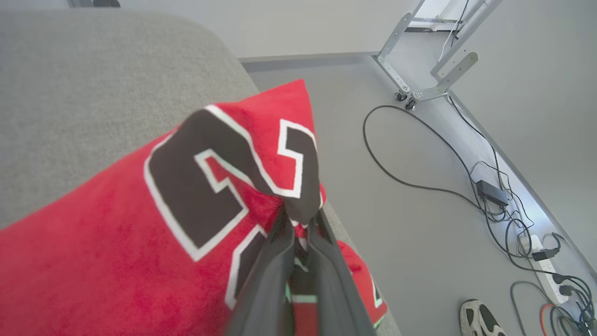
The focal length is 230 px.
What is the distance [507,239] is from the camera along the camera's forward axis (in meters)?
0.68

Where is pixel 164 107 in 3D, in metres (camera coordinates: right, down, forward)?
(-0.124, -0.054, 0.212)

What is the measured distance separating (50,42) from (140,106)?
0.422 ft

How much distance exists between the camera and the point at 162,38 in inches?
10.48

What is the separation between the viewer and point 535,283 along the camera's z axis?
63.0cm

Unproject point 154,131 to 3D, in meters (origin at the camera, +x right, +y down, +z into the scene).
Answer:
(-0.123, -0.029, 0.195)

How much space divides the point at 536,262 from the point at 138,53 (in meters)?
1.06

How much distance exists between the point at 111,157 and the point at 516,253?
95.7cm

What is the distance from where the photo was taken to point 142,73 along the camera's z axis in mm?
228

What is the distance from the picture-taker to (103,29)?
25.0 cm

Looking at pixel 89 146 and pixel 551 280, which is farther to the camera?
pixel 551 280

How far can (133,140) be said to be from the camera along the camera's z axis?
0.609 ft

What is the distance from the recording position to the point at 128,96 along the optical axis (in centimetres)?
20.7

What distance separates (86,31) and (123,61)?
0.217 feet

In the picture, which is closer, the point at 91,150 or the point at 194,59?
the point at 91,150

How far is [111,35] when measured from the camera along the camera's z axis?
24.8cm

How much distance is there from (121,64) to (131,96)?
0.163 feet

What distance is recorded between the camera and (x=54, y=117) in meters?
0.17

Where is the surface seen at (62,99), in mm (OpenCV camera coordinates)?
(-198, -56, 185)

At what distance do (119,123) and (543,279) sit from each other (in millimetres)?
1039

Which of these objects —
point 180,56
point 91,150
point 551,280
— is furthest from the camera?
point 551,280

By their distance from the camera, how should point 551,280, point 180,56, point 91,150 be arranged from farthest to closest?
point 551,280 > point 180,56 > point 91,150
